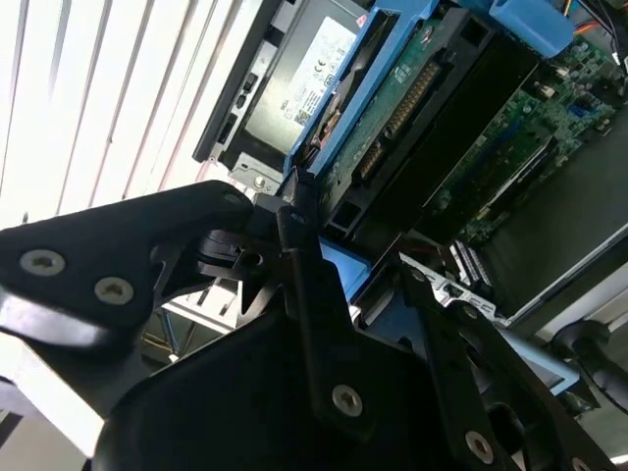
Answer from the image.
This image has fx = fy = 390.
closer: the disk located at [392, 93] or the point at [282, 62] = The disk located at [392, 93].
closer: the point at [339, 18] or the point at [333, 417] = The point at [333, 417].
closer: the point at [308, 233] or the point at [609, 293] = The point at [308, 233].
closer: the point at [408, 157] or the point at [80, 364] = The point at [80, 364].
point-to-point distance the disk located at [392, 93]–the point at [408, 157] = 22mm.
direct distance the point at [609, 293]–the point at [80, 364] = 695mm.
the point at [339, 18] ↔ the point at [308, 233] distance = 211mm.
